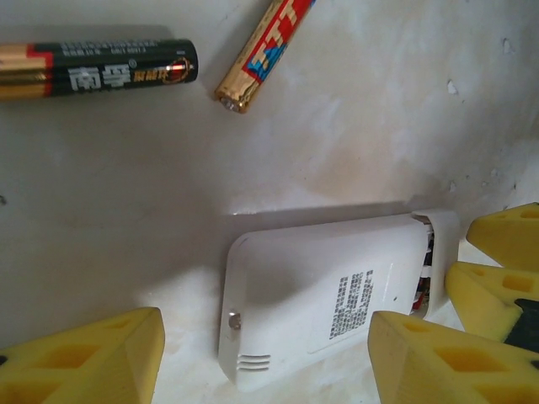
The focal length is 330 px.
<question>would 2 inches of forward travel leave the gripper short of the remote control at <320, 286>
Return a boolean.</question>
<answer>false</answer>
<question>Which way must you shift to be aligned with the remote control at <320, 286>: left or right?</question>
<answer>right</answer>
